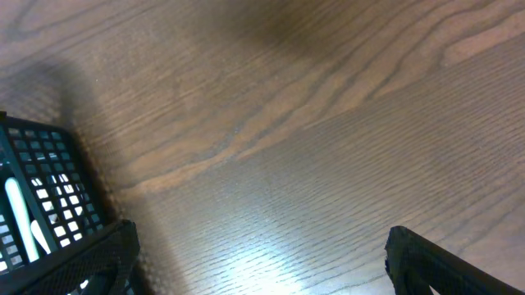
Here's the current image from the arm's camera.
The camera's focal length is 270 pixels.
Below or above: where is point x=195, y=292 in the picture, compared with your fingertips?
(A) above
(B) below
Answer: B
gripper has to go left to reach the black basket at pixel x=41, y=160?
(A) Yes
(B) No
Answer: A
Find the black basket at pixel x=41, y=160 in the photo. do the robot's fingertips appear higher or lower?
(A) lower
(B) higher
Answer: A
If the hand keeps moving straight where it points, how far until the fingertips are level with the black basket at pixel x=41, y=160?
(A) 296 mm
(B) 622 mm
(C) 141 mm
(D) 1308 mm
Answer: C
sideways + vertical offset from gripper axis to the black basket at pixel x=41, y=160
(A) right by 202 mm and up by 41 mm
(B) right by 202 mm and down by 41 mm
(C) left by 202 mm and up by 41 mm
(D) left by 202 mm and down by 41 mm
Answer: D
